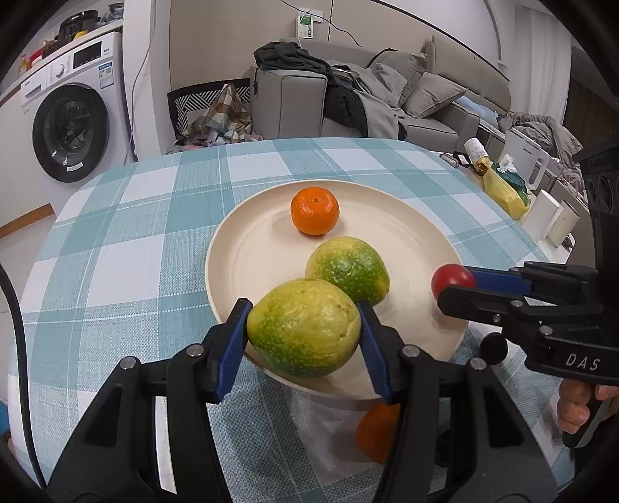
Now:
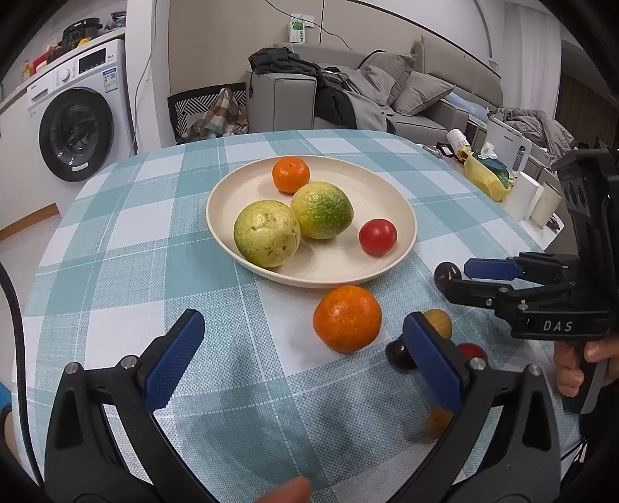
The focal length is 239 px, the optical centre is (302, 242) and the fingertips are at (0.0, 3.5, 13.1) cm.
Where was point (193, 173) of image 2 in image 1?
[188, 195]
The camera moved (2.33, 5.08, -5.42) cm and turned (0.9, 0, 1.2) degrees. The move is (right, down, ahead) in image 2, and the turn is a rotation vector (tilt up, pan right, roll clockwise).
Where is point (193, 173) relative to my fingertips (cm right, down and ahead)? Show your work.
Same point in image 1: (188, 195)
Lens distortion: too large to triangulate
Depth ≈ 29.9 cm
Right of the camera ≈ -15.3 cm
Down from the camera ≈ -9.6 cm
From the fingertips = (right, down, depth) − fingertips = (-15.3, -9.6, 29.9) − (0.0, 3.5, 13.1) = (-15.3, -13.1, 16.8) cm
Would the fingertips close on that exact spot? no
